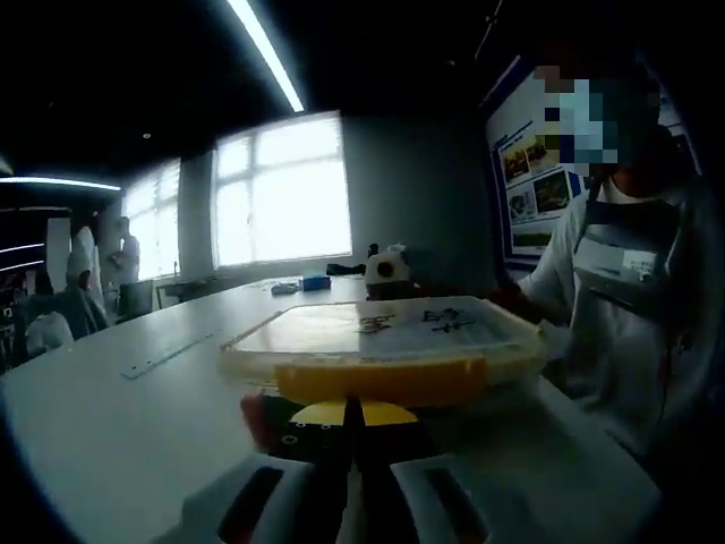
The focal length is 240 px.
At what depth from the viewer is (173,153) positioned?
8.337 ft

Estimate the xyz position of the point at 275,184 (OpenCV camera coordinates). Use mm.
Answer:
(-994, -1225, 2549)

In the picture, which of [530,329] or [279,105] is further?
[279,105]

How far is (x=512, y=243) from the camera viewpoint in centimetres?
195.4

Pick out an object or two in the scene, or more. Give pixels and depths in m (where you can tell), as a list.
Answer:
- small dark red box (258, 417): 0.156 m
- white shirt (549, 264)
- yellow latch (380, 380): 0.114 m
- long flat strip (170, 354): 0.354 m
- white table (125, 431)
- clear plastic storage box (385, 340)

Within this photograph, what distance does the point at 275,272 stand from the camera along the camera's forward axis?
103.99 inches

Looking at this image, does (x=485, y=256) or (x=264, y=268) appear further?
(x=264, y=268)

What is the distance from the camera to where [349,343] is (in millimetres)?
143

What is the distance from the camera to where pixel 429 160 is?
2.28 meters

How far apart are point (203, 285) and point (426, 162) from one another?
3010 mm

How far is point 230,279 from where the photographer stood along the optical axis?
2.61m

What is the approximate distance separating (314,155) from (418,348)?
286.9 centimetres

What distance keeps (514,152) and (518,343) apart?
2.29 metres

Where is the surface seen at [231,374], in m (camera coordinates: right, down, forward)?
(-0.091, 0.062, 0.145)

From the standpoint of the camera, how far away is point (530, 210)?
156.3 cm

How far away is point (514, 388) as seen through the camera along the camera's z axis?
0.670 ft

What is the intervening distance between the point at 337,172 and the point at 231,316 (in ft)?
7.49

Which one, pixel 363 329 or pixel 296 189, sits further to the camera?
pixel 296 189
